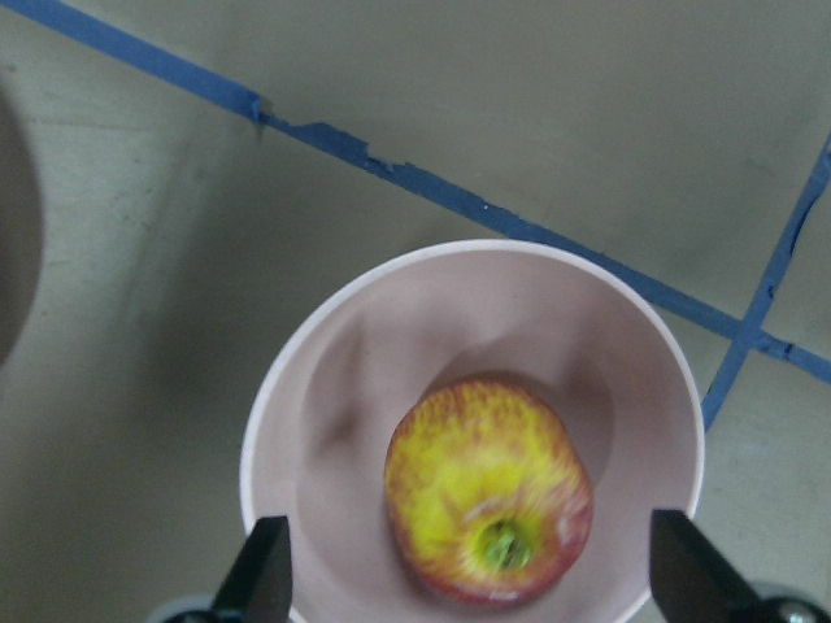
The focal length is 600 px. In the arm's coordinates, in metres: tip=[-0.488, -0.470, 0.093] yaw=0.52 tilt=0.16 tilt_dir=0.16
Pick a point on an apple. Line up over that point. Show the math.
Apple: pixel (488, 496)
Going straight down, the gripper lands at: (440, 473)
Offset right in the picture ≈ 0.015 m
Offset up in the picture ≈ -0.008 m
Picture right, in the arm's axes = (cos(yaw), sin(yaw)) = (cos(0.52), sin(0.52)) = (0.868, 0.497)
Picture up, in the arm's axes = (-sin(yaw), cos(yaw)) = (-0.497, 0.868)
Move = offset right × picture right + offset up × picture up = 0.015 × (0.868, 0.497) + (-0.008) × (-0.497, 0.868) = (0.017, 0.001) m
New position = tip + move = (-0.488, -0.470) + (0.017, 0.001) = (-0.471, -0.469) m
Length of the move = √(0.017² + 0.001²) = 0.017 m
Lined up already (within 0.02 m)? 0.017 < 0.02, so yes
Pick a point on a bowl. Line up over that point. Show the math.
Bowl: pixel (529, 312)
Going straight down, the gripper lands at: (440, 473)
Offset right in the picture ≈ 0.045 m
Offset up in the picture ≈ 0.043 m
Picture right, in the arm's axes = (cos(yaw), sin(yaw)) = (cos(0.52), sin(0.52)) = (0.868, 0.497)
Picture up, in the arm's axes = (-sin(yaw), cos(yaw)) = (-0.497, 0.868)
Move = offset right × picture right + offset up × picture up = 0.045 × (0.868, 0.497) + 0.043 × (-0.497, 0.868) = (0.018, 0.060) m
New position = tip + move = (-0.488, -0.470) + (0.018, 0.060) = (-0.470, -0.410) m
Length of the move = √(0.018² + 0.060²) = 0.063 m
Lined up already (within 0.02 m)? 0.063 ≥ 0.02, so no
